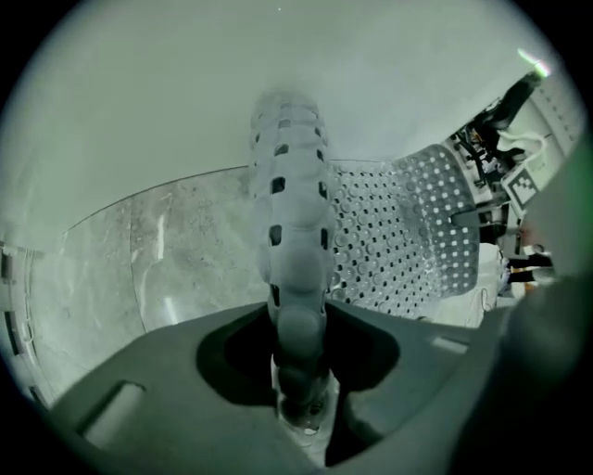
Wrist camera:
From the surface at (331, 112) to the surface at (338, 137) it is 4 centimetres.
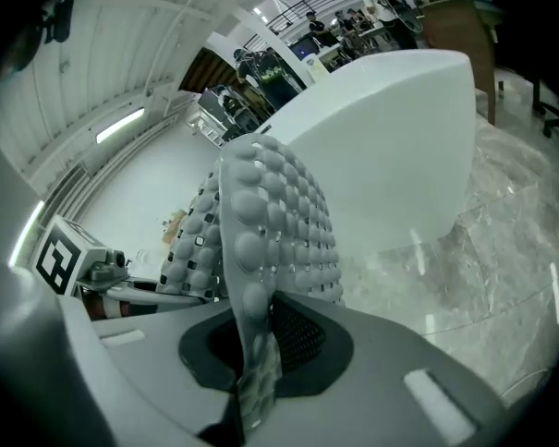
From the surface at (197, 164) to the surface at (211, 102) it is 208 centimetres.
